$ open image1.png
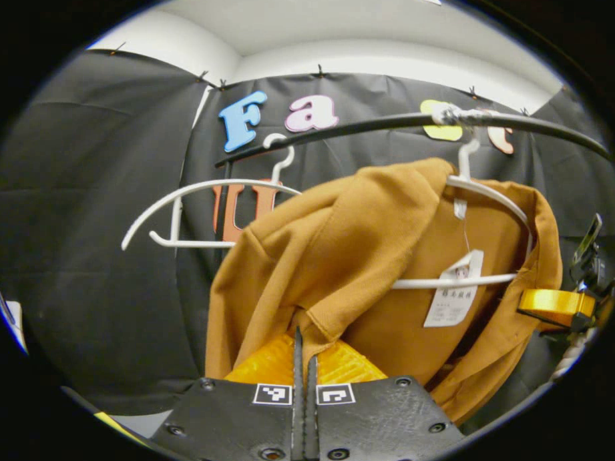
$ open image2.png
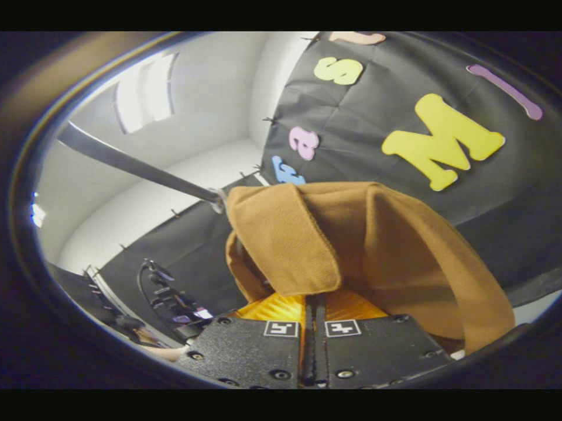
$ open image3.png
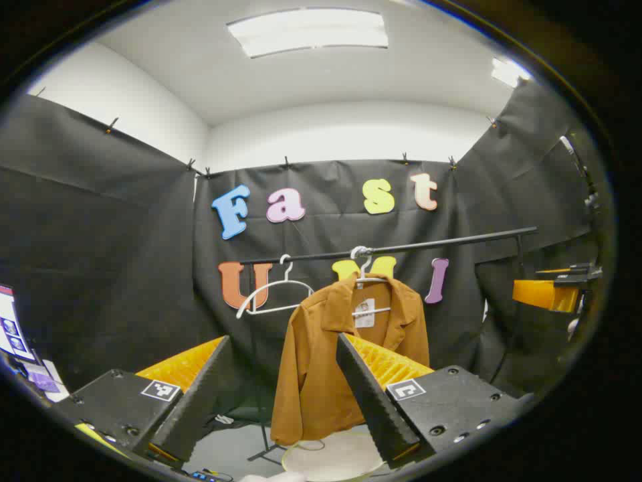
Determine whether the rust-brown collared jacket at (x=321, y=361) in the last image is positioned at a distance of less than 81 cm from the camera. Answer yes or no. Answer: yes
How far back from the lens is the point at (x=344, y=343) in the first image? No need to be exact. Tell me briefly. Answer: 11 cm or so.
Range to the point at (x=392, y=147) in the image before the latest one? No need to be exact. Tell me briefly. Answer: About 46 cm from the camera.
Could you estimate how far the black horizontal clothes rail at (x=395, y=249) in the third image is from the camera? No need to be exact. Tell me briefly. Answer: About 47 cm from the camera.
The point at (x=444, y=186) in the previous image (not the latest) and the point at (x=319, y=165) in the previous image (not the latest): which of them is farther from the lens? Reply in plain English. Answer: Probably the point at (x=319, y=165) in the previous image (not the latest).
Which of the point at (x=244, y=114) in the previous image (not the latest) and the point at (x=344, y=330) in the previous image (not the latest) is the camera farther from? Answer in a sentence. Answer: My answer is the point at (x=244, y=114) in the previous image (not the latest).
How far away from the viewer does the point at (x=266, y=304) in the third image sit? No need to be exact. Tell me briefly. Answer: Looks like 100 cm.
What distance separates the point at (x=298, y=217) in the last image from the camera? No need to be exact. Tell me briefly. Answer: Maybe 108 cm.
